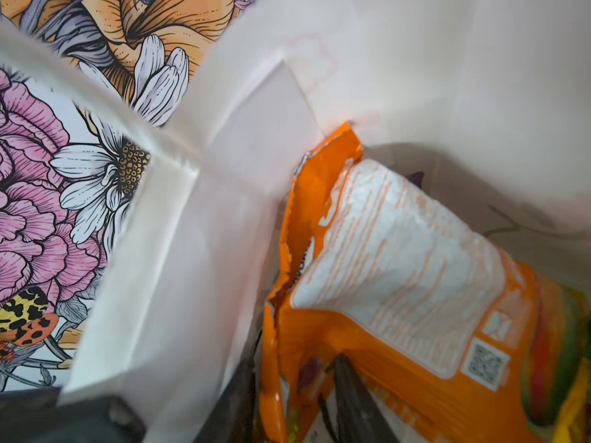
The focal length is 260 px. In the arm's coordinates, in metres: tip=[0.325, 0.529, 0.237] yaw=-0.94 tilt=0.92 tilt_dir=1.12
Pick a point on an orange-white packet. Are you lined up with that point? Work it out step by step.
Orange-white packet: at (391, 262)
Where the gripper would land if lowered straight down: (290, 374)
Error right in the image ≈ 0.040 m
Error up in the image ≈ 0.034 m
Image right, in the arm's axes = (cos(yaw), sin(yaw)) = (cos(-0.94), sin(-0.94)) = (0.590, -0.808)
Image up, in the arm's axes = (-sin(yaw), cos(yaw)) = (0.808, 0.590)
Move = error right * image right + error up * image up = 0.040 * (0.590, -0.808) + 0.034 * (0.808, 0.590) = (0.051, -0.012) m
Goal = tip + move = (0.325, 0.529) + (0.051, -0.012) = (0.376, 0.517) m
Distance to move = sqrt(0.051^2 + (-0.012)^2) = 0.052 m
Lined up (within 0.02 m)? 0.052 >= 0.02, so no
